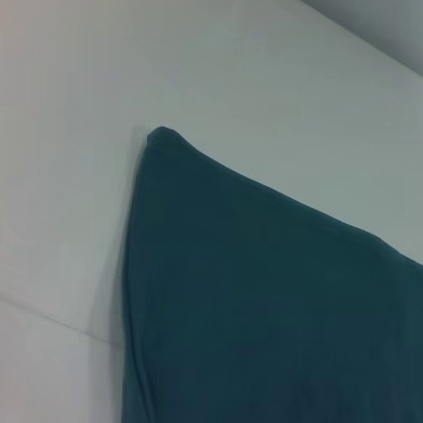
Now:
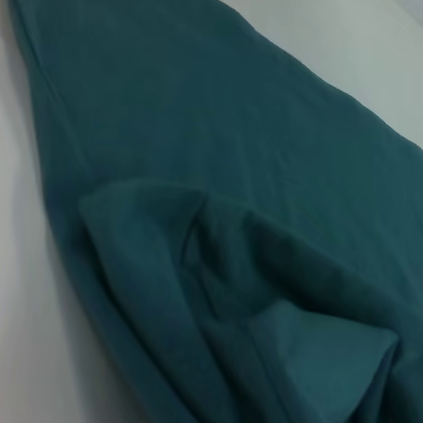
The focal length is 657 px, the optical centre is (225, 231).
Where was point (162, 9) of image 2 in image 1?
[282, 253]
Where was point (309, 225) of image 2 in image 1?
out of view
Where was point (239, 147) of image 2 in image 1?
[363, 414]
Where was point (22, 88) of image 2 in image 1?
[107, 392]
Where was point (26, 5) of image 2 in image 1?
[127, 290]
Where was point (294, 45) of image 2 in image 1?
out of view
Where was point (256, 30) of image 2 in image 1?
[396, 250]
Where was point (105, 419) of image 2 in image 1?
out of view
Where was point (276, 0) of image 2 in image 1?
out of view
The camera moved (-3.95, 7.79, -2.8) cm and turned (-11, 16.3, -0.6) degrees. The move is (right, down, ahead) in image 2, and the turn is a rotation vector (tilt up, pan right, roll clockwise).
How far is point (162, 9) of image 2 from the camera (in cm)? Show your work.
Match in image 1: (282, 253)
Lens distortion: small
Without the rotation = (282, 253) rotated by (11, -16.3, 0.6) degrees = (93, 124)
Disparity in y = 124 - 9 = 115 px
Pixels from centre = 124 - 231 = -107 px
Depth = (focal length * move down - pixels from centre * move ahead) / disparity = (657 * 7.79 - (-107) * (-2.8)) / 115 = (5118.03 - 299.6) / 115 = 4818.43 / 115 = 41.9 cm
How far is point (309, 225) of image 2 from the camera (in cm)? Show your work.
Match in image 1: out of view, so can't triangulate
Depth by eye ~ 40.4 cm
